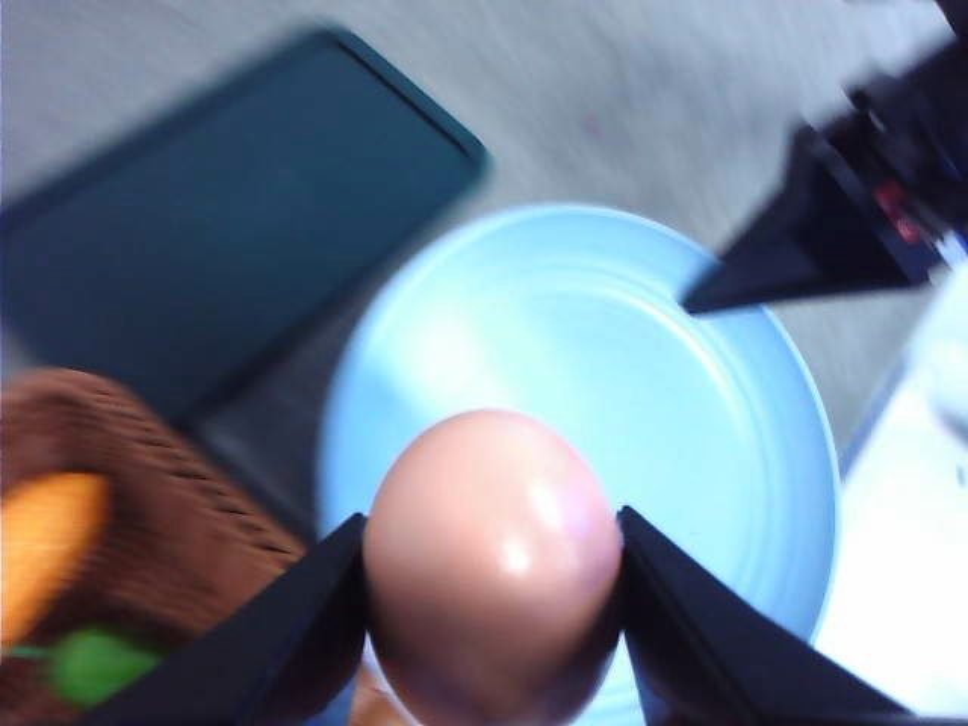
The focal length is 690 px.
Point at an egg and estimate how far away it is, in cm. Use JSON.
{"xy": [492, 540], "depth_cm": 9.2}
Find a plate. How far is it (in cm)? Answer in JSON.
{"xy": [542, 310], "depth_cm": 27.6}
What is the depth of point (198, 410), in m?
0.35
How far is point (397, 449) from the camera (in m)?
0.25
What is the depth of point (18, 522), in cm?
27.1
